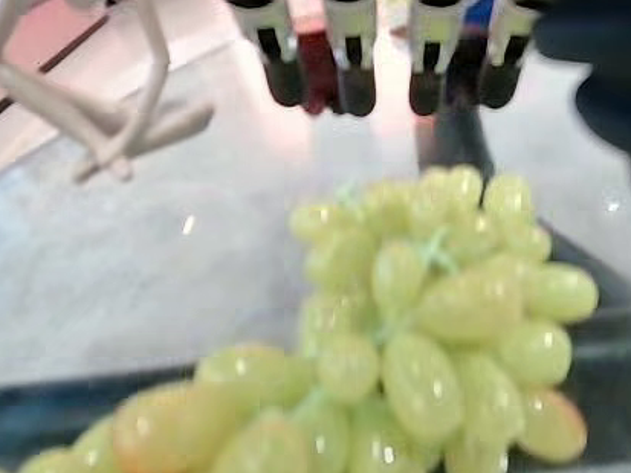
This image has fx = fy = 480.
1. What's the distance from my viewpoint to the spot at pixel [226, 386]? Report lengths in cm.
It's roughly 13 centimeters from the lens.
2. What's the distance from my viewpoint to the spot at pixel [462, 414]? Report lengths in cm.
It's roughly 11 centimeters from the lens.
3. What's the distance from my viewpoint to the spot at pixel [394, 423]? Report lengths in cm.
It's roughly 12 centimeters from the lens.
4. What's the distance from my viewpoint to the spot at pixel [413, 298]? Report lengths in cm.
It's roughly 13 centimeters from the lens.
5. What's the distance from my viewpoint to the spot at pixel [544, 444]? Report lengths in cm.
It's roughly 12 centimeters from the lens.
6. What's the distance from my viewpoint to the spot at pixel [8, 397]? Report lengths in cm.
It's roughly 24 centimeters from the lens.
